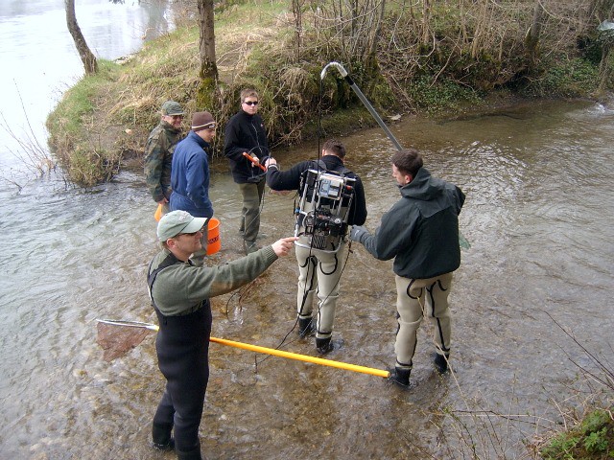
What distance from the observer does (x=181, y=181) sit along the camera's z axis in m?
5.15

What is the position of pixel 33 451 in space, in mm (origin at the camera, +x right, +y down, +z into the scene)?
(-2052, 1664, 3799)

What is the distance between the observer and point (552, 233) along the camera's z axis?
6.87 metres

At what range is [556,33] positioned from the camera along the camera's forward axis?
15367mm

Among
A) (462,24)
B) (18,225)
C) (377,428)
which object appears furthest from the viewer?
(462,24)

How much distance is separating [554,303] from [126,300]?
4646 millimetres

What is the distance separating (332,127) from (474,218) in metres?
5.04

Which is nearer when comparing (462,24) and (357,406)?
(357,406)

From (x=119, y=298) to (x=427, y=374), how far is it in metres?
3.46

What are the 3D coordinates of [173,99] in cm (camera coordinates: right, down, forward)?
(-274, -268, 1037)

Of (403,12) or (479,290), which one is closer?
(479,290)

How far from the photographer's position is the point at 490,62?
14.3 metres

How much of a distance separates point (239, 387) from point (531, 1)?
14890 mm

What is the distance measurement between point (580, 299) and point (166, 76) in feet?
31.3

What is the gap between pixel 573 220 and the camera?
7.22 m

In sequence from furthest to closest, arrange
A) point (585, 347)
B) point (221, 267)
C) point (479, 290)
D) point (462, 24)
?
point (462, 24) → point (479, 290) → point (585, 347) → point (221, 267)

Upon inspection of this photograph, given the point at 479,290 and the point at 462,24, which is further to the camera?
the point at 462,24

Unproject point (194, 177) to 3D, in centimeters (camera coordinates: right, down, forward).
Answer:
(-111, -52, 500)

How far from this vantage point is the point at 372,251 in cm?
392

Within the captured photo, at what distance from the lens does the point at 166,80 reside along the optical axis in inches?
431

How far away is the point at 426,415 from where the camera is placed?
399 centimetres

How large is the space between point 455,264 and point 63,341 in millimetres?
3833

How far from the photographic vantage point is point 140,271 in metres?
6.28
